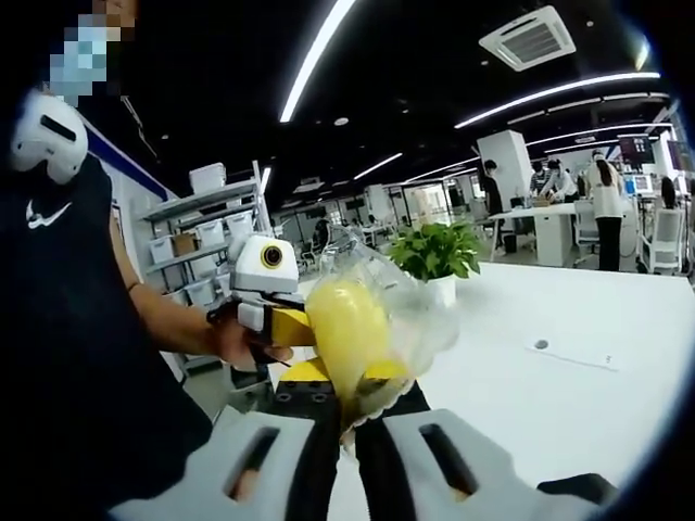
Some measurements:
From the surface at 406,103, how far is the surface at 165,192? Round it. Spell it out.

four hundred twenty-two centimetres

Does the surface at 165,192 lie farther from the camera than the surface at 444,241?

yep

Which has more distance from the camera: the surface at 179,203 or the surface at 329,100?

the surface at 329,100

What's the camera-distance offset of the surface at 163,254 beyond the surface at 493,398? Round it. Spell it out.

one hundred forty-nine centimetres

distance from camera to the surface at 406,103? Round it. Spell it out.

two hundred eighty-nine centimetres

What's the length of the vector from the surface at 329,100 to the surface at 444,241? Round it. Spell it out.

two hundred eighty-five centimetres

